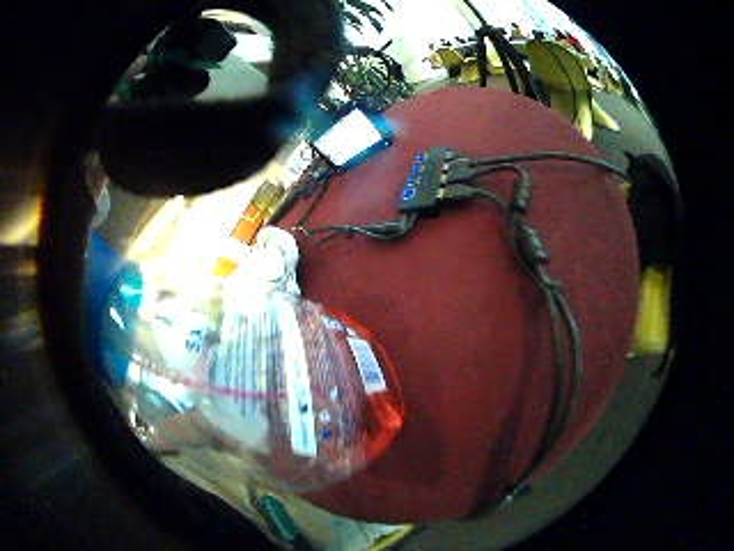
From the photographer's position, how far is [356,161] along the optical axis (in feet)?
0.915

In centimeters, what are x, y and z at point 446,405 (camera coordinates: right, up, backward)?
(4.2, -8.0, -7.6)

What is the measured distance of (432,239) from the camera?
0.130m

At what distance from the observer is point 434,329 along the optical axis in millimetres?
101

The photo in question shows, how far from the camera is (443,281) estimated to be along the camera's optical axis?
11.1cm

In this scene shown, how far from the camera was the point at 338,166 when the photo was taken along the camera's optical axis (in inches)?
11.39

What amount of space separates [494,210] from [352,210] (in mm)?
173

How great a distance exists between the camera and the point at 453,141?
0.529 ft

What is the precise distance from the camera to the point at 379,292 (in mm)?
142

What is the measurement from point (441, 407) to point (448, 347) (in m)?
0.036

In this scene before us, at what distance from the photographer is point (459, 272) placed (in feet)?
0.348

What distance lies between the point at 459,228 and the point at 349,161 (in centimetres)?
24.9

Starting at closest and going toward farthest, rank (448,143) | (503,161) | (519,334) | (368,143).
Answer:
(519,334)
(503,161)
(448,143)
(368,143)

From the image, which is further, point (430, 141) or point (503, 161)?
point (430, 141)

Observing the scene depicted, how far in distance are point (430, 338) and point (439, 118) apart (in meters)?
0.298

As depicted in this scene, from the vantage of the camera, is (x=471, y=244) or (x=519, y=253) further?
(x=471, y=244)

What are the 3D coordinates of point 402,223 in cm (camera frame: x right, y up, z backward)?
(2.5, 3.4, -14.0)

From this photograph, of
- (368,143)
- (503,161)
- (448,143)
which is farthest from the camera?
(368,143)

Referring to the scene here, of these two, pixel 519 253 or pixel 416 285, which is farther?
pixel 416 285

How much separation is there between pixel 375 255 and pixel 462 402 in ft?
0.439

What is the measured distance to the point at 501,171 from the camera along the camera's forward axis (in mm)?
111

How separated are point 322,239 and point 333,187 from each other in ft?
0.451

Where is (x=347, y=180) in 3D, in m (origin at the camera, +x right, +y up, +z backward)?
(-0.045, 0.153, -0.289)
